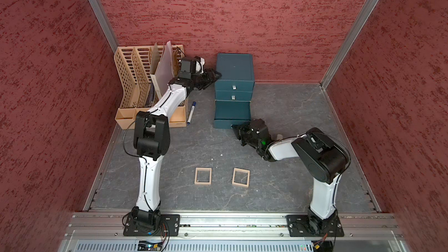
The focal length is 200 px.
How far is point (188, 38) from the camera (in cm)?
102.8
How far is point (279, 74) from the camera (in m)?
1.23
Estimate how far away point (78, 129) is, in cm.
79.5
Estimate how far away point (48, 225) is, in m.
0.66
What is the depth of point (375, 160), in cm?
87.5
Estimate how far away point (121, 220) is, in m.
0.76
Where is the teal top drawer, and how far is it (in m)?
(246, 85), 0.962 m
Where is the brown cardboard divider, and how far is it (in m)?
(154, 51), 0.995 m
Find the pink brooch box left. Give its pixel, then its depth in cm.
(202, 175), 88.0 cm
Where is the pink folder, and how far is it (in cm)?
(165, 70), 94.5 cm
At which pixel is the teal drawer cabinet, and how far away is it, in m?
(236, 83), 0.963 m
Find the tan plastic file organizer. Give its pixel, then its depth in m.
(133, 63), 0.991 m
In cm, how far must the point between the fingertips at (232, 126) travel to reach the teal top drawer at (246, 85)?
20.7
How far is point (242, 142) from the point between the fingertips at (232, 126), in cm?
10.5
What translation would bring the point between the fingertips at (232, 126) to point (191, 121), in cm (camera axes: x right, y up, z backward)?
-20.7, 1.5, -6.7
